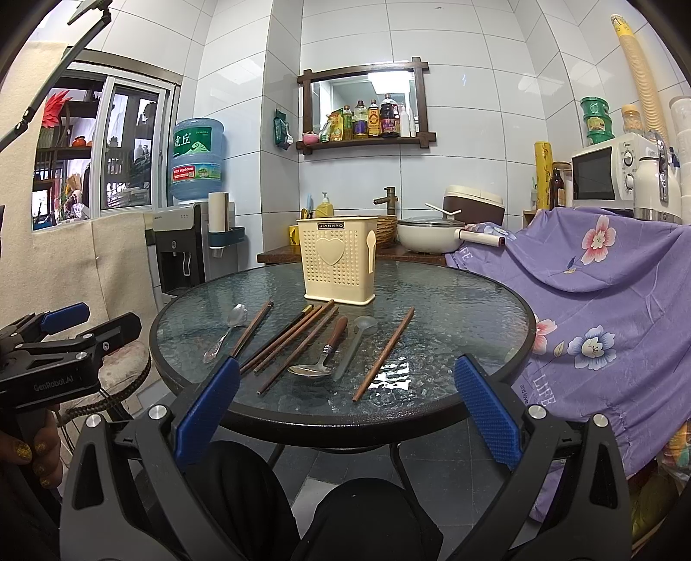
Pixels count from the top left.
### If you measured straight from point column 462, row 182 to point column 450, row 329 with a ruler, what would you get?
1151 millimetres.

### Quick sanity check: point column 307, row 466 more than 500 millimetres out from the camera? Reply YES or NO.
YES.

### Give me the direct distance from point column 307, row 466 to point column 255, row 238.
1007 millimetres.

